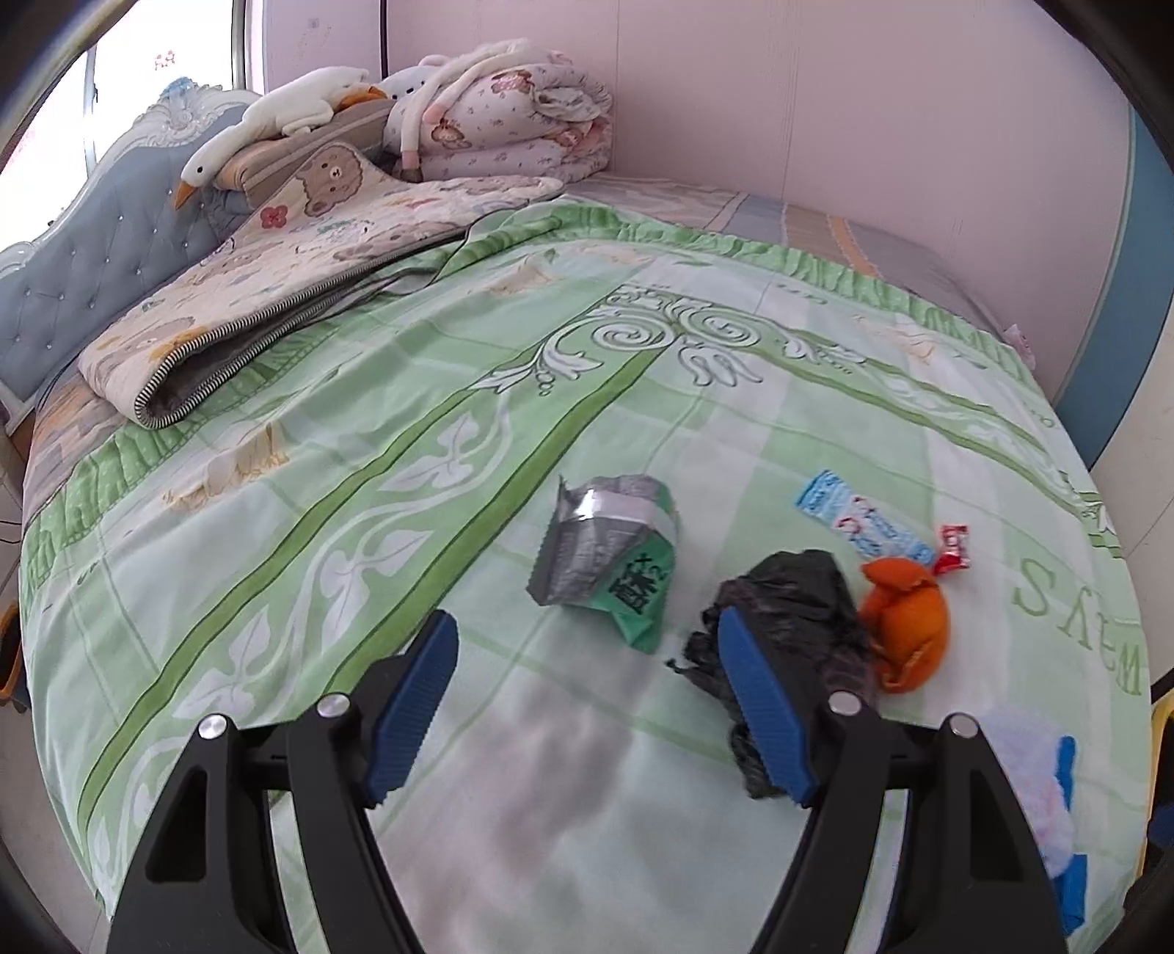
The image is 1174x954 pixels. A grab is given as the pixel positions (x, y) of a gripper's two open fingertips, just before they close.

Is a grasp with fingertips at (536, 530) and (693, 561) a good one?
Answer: Yes

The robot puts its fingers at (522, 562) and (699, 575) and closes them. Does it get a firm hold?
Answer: Yes

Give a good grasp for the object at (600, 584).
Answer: [[529, 555], [697, 580]]

